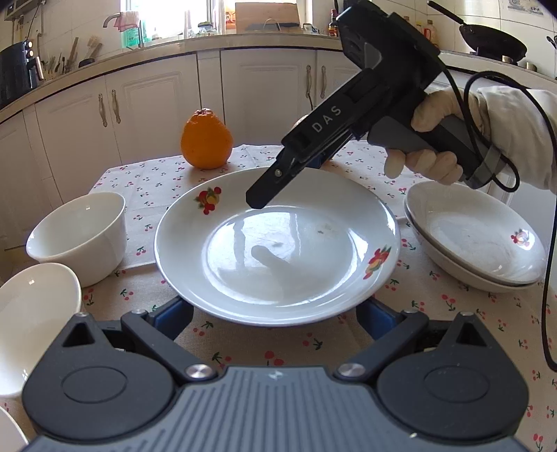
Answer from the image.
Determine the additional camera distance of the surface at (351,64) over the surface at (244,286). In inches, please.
29.4
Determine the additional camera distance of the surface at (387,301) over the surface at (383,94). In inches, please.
1.6
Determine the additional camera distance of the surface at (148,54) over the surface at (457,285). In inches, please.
19.3
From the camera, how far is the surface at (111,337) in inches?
3.1
